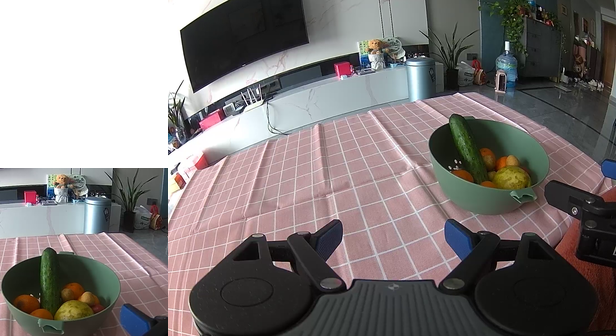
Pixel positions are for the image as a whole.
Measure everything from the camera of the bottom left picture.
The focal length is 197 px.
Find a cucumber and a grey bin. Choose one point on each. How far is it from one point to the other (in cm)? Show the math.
Cucumber: at (49, 281), depth ≈ 34.2 cm
Grey bin: at (97, 215), depth ≈ 169.4 cm
Difference across the image ≈ 54.5 cm
Depth difference = 169.4 - 34.2 = 135.2 cm
Total distance = √(difference across the image² + depth difference²) = √(54.5² + 135.2²) = 145.8 cm
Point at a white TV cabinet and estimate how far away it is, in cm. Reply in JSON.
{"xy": [11, 223], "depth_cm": 181.7}
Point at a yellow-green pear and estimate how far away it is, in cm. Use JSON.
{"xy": [73, 310], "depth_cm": 27.4}
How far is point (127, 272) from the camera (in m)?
0.496
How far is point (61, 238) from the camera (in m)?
0.723
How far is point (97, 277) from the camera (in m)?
0.375
